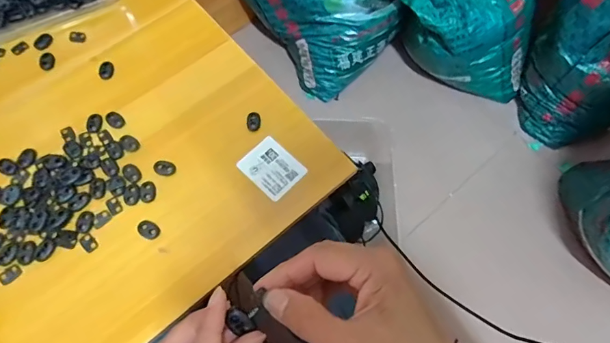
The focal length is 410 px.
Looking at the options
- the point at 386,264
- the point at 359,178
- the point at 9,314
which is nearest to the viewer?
the point at 386,264

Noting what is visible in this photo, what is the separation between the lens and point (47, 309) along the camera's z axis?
36.9 cm

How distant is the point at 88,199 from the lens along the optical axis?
1.343 ft

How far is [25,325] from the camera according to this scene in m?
0.364

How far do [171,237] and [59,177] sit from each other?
0.129 m

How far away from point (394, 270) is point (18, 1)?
506mm

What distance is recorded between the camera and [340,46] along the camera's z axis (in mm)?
949

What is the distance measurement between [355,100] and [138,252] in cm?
88.0

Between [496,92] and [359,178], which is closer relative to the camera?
[359,178]

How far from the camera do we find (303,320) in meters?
0.238

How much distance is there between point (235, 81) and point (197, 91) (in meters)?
0.044

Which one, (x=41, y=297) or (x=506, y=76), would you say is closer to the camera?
(x=41, y=297)

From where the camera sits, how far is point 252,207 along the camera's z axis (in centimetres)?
41.6

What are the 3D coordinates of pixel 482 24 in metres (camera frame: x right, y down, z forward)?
(0.366, -0.304, 0.855)

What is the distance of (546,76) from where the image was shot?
3.072 feet

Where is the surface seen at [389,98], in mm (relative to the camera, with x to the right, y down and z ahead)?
(235, -202, 1152)

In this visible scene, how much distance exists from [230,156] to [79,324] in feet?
0.672

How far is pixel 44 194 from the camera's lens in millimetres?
405

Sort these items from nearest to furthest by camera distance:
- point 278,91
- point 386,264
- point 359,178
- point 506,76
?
point 386,264, point 278,91, point 359,178, point 506,76

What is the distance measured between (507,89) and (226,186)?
2.835 ft

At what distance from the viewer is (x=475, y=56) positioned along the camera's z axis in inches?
36.08

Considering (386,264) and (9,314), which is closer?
(386,264)

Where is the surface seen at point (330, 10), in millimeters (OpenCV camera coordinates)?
(56, -352, 906)
